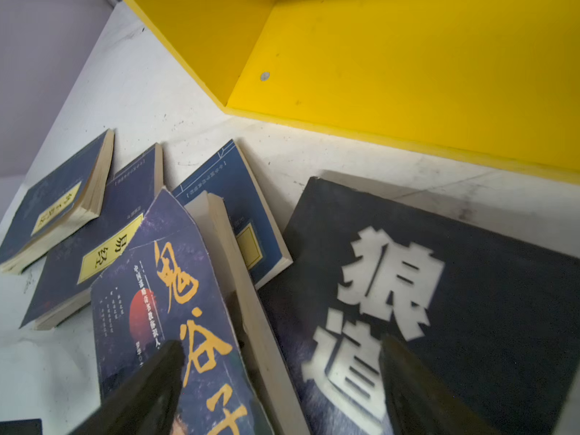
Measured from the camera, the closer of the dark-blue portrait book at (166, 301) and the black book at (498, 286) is the black book.
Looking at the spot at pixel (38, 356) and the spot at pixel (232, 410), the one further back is the spot at pixel (38, 356).
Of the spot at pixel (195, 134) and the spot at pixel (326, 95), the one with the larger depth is the spot at pixel (195, 134).
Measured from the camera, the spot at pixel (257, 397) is 13 centimeters away.
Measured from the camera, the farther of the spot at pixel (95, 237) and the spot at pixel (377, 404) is the spot at pixel (95, 237).
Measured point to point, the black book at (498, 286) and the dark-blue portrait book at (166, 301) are 18 centimeters apart.
